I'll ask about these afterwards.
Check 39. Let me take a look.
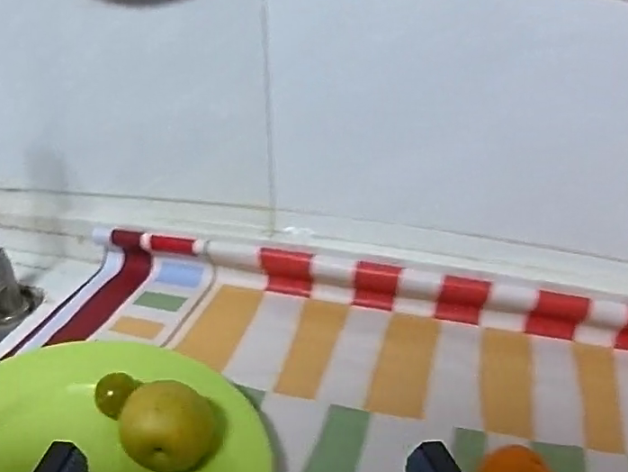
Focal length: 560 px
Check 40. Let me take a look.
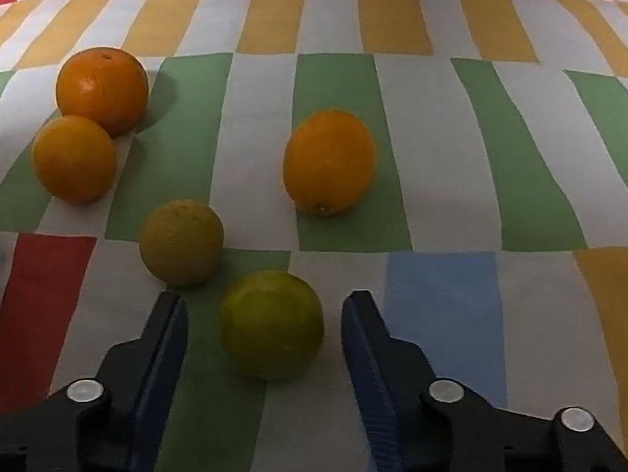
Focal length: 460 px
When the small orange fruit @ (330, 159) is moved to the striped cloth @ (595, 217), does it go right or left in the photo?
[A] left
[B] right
[B] right
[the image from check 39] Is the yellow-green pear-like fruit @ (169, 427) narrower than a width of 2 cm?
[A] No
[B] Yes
[A] No
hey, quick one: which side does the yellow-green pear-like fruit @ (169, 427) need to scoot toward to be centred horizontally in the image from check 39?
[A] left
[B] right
[B] right
